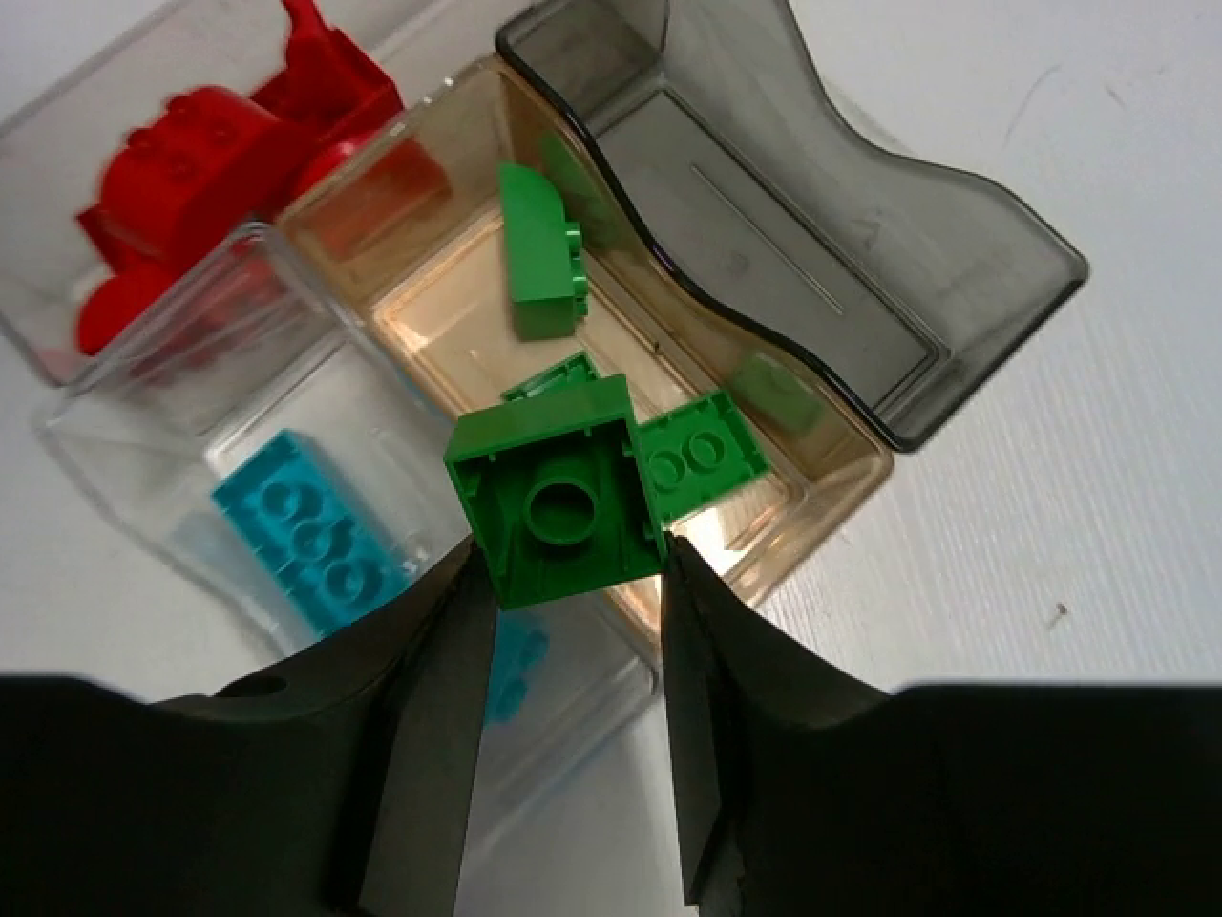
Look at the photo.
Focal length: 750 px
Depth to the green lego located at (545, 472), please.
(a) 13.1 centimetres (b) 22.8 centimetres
(a)
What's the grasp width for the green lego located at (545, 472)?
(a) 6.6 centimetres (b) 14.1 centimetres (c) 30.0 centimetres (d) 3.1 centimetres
(d)
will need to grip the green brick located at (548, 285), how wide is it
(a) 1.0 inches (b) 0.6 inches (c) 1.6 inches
(a)
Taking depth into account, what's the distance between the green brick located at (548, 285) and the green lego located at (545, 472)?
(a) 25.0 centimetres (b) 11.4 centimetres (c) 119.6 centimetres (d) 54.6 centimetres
(b)
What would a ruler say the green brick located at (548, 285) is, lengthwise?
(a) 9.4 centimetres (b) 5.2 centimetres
(b)
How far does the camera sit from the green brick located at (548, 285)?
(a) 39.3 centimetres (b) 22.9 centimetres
(b)
